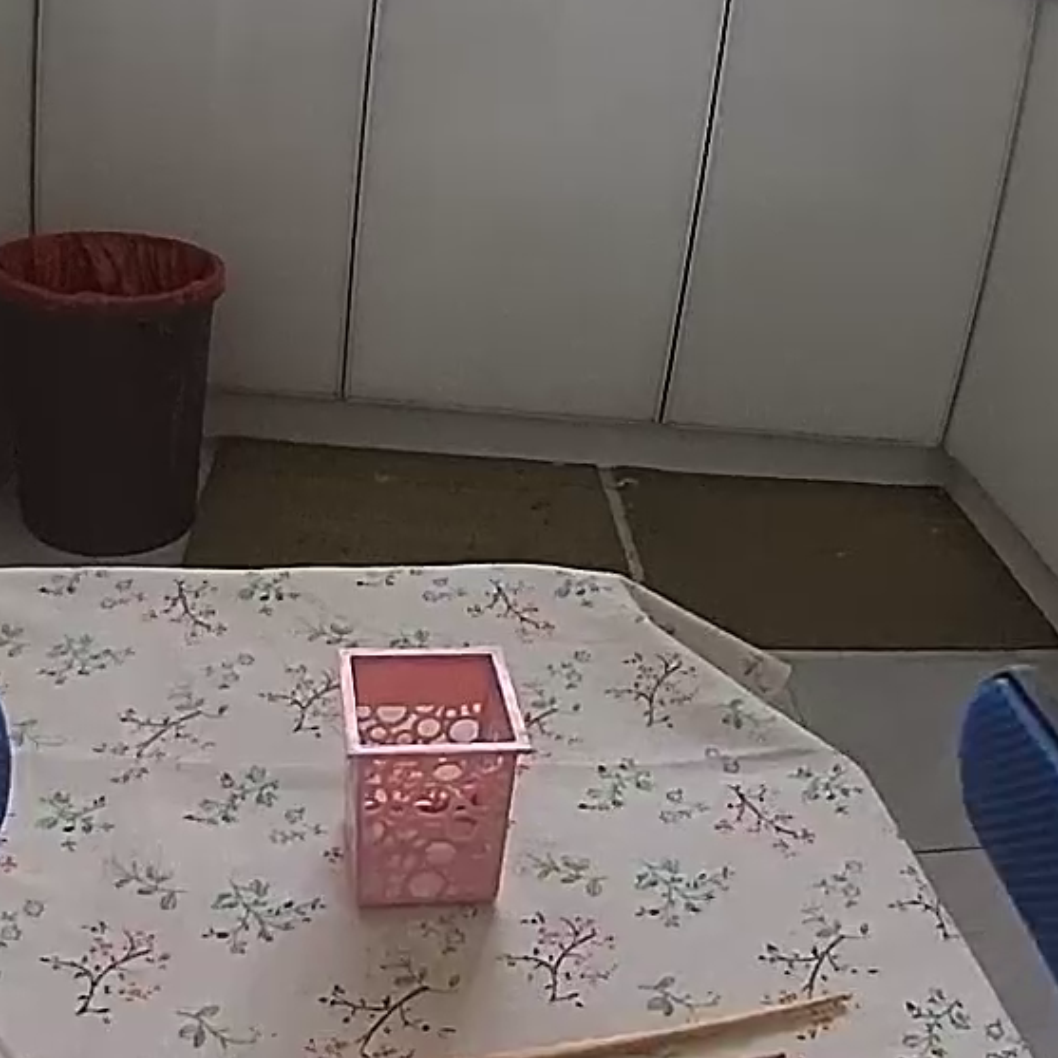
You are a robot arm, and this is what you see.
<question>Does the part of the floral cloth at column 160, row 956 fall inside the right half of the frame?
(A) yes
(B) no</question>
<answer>(B) no</answer>
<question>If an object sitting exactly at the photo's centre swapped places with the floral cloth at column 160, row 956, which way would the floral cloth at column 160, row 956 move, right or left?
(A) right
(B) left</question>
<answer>(A) right</answer>
